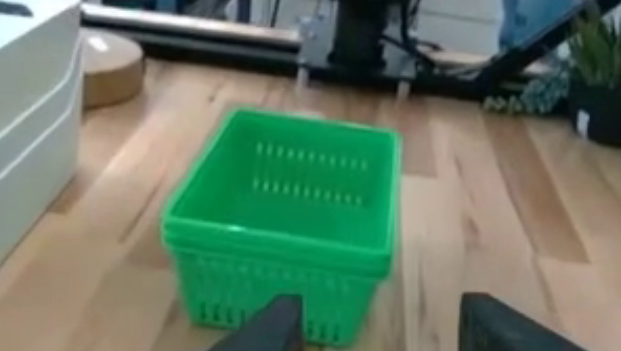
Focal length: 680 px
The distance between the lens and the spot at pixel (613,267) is 46.8 cm.
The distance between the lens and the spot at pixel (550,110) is 72.9 cm.
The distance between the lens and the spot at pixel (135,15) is 86.8 cm.
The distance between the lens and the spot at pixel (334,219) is 47.4 cm.
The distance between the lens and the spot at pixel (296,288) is 34.4 cm.
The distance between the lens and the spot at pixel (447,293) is 42.3 cm.
